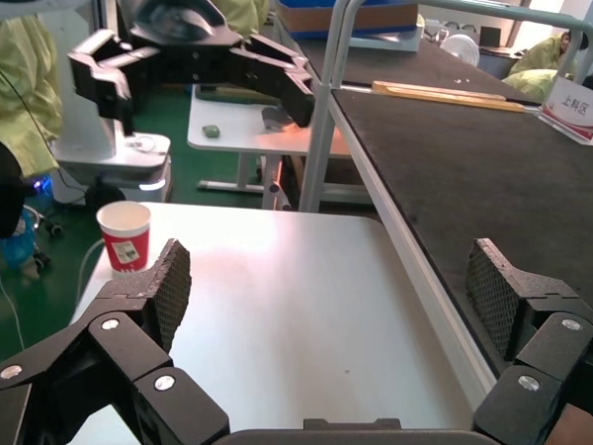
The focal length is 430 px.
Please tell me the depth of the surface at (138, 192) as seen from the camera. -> 200 cm.
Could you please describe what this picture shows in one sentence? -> A robot gripper's two open black jaws are seen over a white table beside a dark-topped workbench, with another gripper and people in yellow clothing in the background.
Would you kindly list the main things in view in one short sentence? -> There are black grippers, a red and white paper cup, a white table, a dark-topped bench with a metal frame, a small sign and people in yellow clothing.
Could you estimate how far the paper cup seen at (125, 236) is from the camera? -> 66 cm.
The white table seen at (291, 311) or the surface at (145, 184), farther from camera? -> The surface at (145, 184).
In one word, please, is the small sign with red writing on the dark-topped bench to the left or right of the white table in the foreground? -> Right
